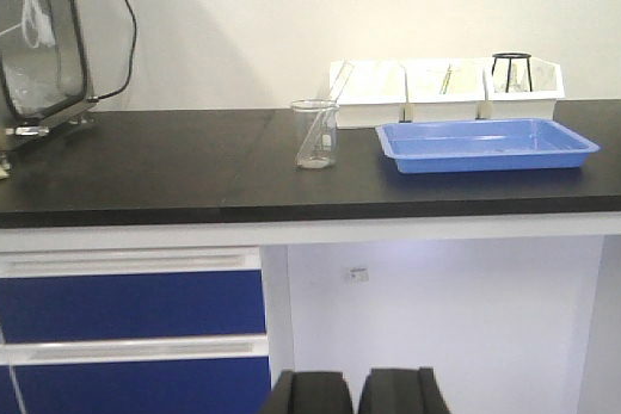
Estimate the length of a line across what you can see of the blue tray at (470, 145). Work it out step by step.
Actual size ≈ 32.5 cm
Edge pixels: (383, 149), (591, 141)
Apparent size = sqrt((591 - 383)^2 + (149 - 141)^2) = 208 px
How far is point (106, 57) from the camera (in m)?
1.399
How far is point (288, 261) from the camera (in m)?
1.214
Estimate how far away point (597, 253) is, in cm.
121.5
